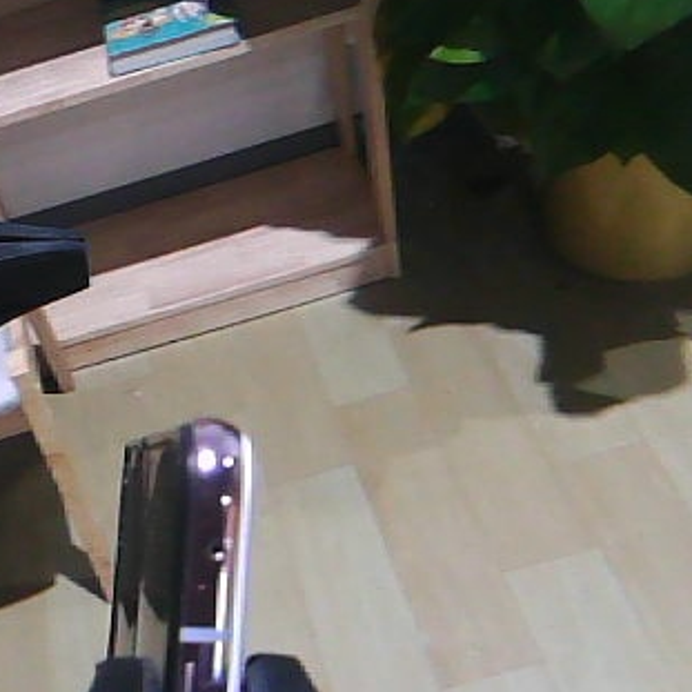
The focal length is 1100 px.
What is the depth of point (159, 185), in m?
1.984
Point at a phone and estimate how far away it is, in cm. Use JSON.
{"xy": [190, 546], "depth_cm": 12.4}
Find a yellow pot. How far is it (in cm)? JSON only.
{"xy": [646, 208], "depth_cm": 157.0}
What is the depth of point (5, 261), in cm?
43.8
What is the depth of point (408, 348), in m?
1.708
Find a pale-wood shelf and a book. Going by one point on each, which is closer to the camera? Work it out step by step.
Pale-wood shelf: pixel (219, 212), depth ≈ 193.2 cm
Book: pixel (167, 25), depth ≈ 148.0 cm
Comparison: 148.0 < 193.2
Closer to the camera: book
